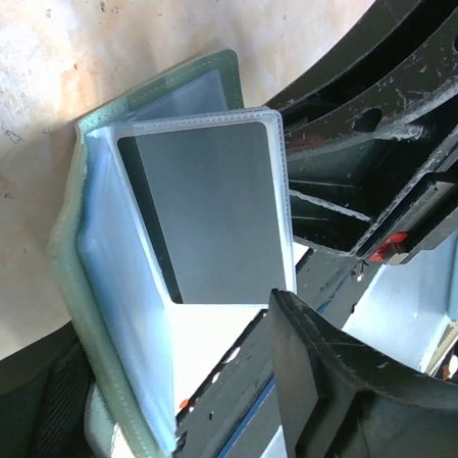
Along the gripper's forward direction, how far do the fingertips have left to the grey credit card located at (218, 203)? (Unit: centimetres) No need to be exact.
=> About 3 cm
